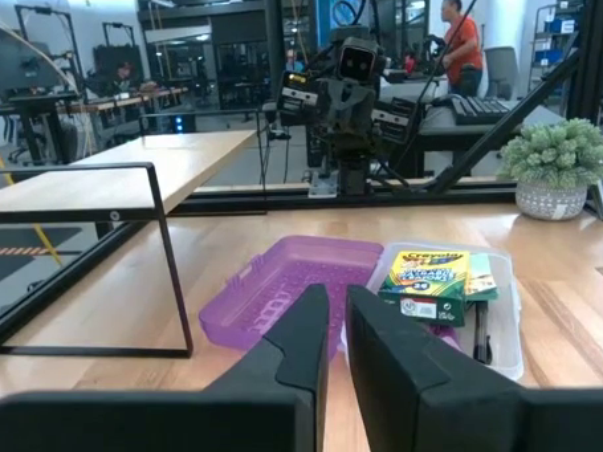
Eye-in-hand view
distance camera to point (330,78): 57 cm
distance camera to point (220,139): 67 cm
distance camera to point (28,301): 46 cm
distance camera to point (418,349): 7 cm
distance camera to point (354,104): 54 cm
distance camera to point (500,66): 407 cm
